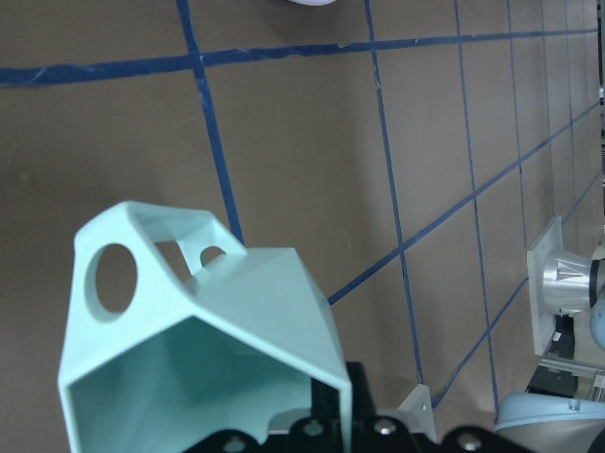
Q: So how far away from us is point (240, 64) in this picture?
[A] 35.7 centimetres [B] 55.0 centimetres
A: [A] 35.7 centimetres
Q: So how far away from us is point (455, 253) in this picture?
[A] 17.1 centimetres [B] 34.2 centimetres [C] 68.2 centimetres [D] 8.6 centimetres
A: [C] 68.2 centimetres
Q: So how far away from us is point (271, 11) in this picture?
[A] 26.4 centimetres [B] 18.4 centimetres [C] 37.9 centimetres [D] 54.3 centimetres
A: [C] 37.9 centimetres
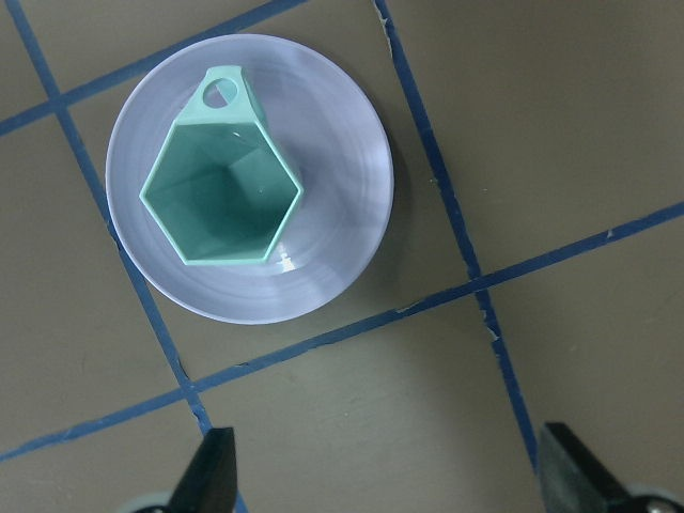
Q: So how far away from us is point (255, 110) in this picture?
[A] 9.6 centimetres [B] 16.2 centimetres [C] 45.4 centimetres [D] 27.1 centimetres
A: [D] 27.1 centimetres
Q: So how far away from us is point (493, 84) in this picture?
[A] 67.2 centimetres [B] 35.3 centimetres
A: [B] 35.3 centimetres
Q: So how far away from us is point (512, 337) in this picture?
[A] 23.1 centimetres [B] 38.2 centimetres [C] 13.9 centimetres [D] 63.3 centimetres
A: [B] 38.2 centimetres
